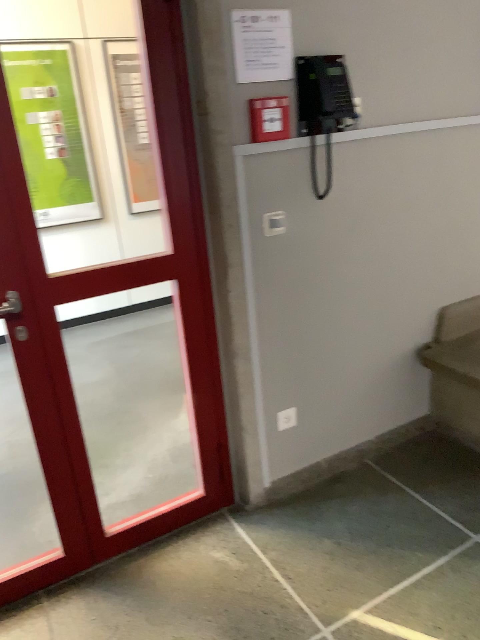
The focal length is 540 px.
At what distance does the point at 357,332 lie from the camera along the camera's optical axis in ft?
7.54

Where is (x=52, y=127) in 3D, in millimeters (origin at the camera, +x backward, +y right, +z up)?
(-3984, -1403, 1419)

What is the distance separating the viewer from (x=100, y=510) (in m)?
2.24

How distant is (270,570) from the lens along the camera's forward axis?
1.89m

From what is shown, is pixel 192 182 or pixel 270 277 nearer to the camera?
pixel 192 182

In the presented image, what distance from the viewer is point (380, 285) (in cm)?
229

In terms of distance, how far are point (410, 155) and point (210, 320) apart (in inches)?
42.0

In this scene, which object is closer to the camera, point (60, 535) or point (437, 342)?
point (60, 535)

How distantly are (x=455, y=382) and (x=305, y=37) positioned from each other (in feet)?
5.05

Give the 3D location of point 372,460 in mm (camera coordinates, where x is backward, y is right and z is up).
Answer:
(-2445, 601, -648)

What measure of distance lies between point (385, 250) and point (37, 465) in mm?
1981

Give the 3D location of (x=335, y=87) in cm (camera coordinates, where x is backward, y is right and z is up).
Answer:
(-180, 32, 78)

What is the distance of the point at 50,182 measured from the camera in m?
4.07

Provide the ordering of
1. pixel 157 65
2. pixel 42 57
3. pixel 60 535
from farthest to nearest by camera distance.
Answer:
pixel 42 57 → pixel 60 535 → pixel 157 65

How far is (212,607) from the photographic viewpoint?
1.77 meters

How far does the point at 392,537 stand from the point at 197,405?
2.88 ft

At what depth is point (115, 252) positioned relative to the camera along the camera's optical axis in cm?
439

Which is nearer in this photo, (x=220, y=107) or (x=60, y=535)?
(x=220, y=107)

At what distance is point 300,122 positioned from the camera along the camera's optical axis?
182 cm

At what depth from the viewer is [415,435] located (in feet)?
8.50

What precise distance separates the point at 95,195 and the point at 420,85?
2.85 metres

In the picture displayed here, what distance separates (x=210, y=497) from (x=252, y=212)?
1157 millimetres

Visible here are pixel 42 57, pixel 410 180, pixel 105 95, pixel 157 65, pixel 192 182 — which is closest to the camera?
pixel 157 65
